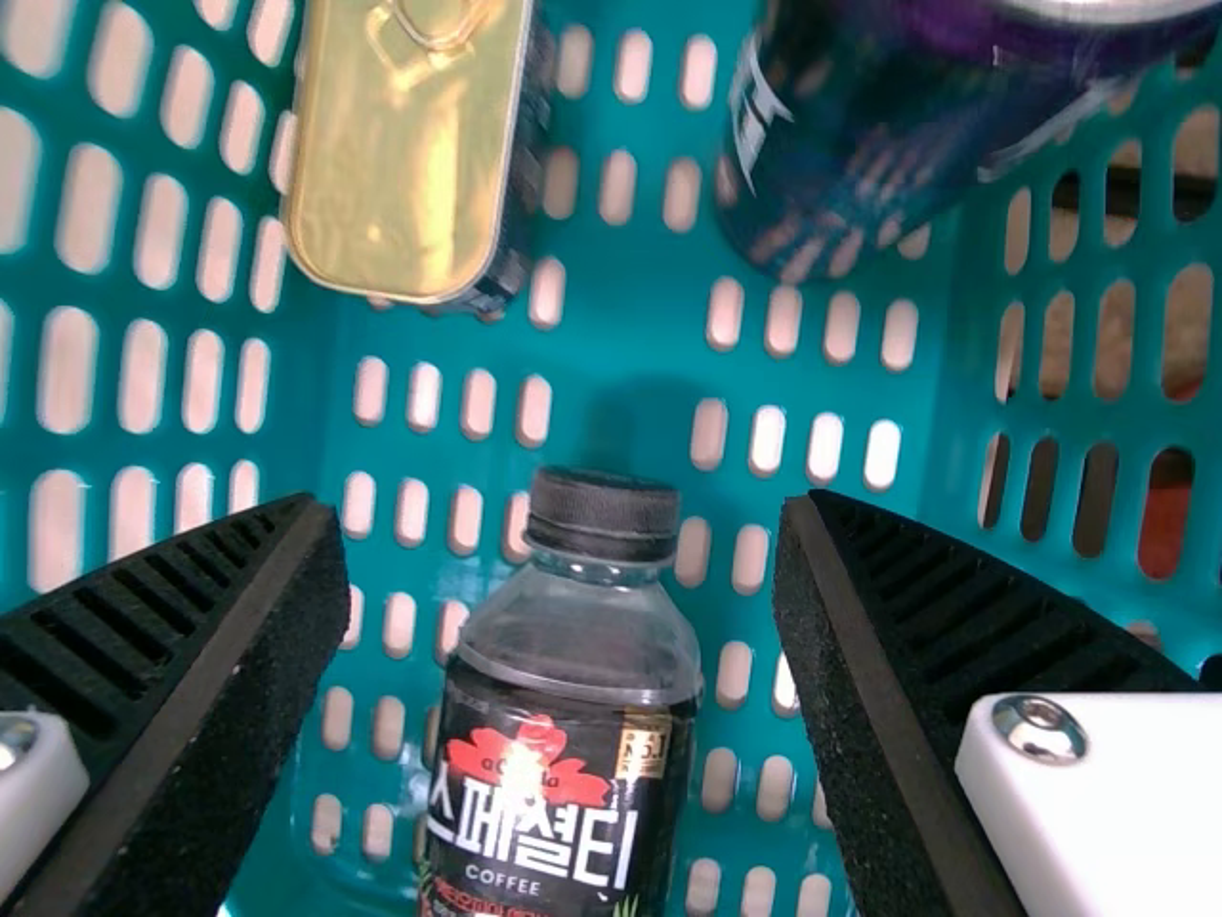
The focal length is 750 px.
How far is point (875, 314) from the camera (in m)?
0.23
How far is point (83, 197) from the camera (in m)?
0.15
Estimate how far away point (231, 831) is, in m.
0.08
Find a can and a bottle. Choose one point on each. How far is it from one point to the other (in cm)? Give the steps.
Can: at (422, 94), depth ≈ 18.5 cm
Bottle: at (575, 686), depth ≈ 17.2 cm
Gap across the image ≈ 14.9 cm
Depth gap = 18.5 - 17.2 = 1.3 cm
Straight-line distance = √(gap across the image² + depth gap²) = √(14.9² + 1.3²) = 15.0 cm
